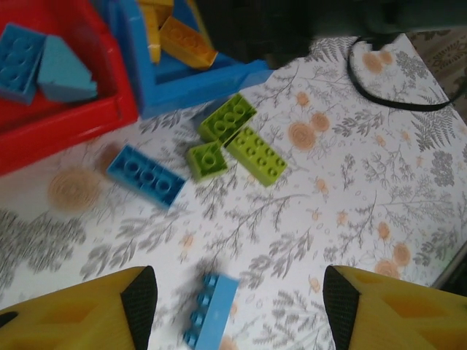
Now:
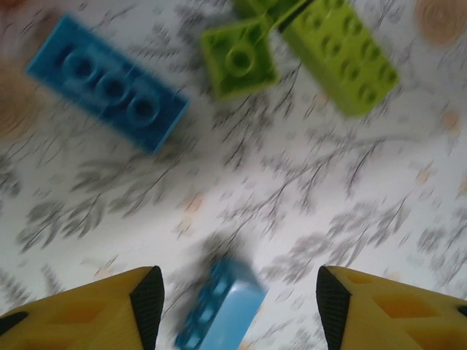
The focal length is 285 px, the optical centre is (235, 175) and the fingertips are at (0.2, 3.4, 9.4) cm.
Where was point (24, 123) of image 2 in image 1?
[91, 200]
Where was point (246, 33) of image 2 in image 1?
[210, 148]
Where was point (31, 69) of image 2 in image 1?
[109, 169]
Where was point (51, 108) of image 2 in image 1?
[106, 191]
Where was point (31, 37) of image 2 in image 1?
[98, 156]
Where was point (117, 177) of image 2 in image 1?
[143, 228]
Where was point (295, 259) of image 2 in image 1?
[253, 273]
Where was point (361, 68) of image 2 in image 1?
[267, 160]
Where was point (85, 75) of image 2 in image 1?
[134, 171]
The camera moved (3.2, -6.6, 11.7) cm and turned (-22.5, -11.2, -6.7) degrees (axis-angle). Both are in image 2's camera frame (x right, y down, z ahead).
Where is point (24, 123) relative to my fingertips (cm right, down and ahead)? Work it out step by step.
Match in image 1: (91, 200)
Lens distortion: small
Corrected for the turn = (91, 200) rotated by (22.5, 11.2, 6.7) degrees = (155, 74)
Shift in x = 155 - 24 = 131 px
Pixels from centre = 155 - 235 = -80 px
Depth = (focal length × move right - pixels from centre × move ahead) / shift = (285 × 3.2 - (-80) × 11.7) / 131 = (912 - (-936)) / 131 = 1848 / 131 = 14.1 cm
Right of the camera ≈ -10.6 cm
Down from the camera ≈ -2.6 cm
Offset = (right, down, depth) - fingertips = (-10.6, -2.6, 14.1) - (0.2, 3.4, 9.4) = (-10.8, -6.0, 4.7) cm
Between the fingers? no
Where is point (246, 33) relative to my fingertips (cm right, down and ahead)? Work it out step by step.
Match in image 1: (210, 148)
Lens distortion: small
Corrected for the turn = (210, 148) rotated by (22.5, 11.2, 6.7) degrees = (278, 24)
Shift in x = 278 - 246 = 32 px
Pixels from centre = 278 - 235 = 43 px
Depth = (focal length × move right - pixels from centre × move ahead) / shift = (285 × 3.2 - 43 × 11.7) / 32 = (912 - 503.1) / 32 = 408.9 / 32 = 12.8 cm
Right of the camera = (x - centre x) × depth / focal length = (246 - 235) × 12.8 / 285 = 0.5 cm
Down from the camera = (y - centre y) × depth / focal length = (33 - 175) × 12.8 / 285 = -6.4 cm
Offset = (right, down, depth) - fingertips = (0.5, -6.4, 12.8) - (0.2, 3.4, 9.4) = (0.3, -9.8, 3.4) cm
Between the fingers? no
